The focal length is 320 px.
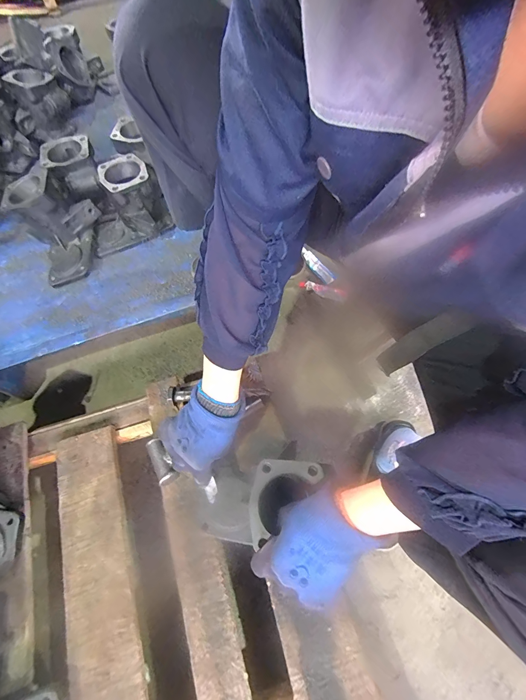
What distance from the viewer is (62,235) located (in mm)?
683

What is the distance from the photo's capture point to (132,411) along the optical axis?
598 millimetres

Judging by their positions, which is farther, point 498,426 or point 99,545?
point 99,545

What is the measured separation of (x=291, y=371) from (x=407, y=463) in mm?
423

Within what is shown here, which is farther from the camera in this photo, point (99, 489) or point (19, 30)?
point (19, 30)

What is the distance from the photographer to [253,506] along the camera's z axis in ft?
1.24

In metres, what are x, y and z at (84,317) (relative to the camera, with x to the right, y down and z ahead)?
(-0.363, -0.066, 0.657)

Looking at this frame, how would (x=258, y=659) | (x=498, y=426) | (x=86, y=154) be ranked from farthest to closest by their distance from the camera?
(x=86, y=154) → (x=258, y=659) → (x=498, y=426)

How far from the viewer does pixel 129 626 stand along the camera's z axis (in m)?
0.44

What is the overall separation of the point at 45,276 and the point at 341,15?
761 mm

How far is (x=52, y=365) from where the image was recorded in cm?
76.2

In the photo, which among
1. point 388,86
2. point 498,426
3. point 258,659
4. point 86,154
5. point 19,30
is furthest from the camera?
point 19,30

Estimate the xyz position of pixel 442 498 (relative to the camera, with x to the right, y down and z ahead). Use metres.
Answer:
(0.140, 0.116, 0.251)

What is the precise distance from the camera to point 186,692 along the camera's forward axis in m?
0.50

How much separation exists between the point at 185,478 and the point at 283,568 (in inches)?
9.08

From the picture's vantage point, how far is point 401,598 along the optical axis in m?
0.54

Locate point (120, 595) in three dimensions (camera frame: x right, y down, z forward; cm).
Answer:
(-20.0, 34.6, 45.3)

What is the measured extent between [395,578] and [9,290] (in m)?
0.94

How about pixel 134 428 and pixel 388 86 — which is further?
pixel 134 428

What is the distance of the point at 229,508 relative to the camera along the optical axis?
0.47 metres

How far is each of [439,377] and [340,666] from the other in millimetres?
384

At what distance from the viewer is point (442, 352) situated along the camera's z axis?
14.65 inches

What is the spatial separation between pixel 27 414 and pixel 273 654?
0.66m
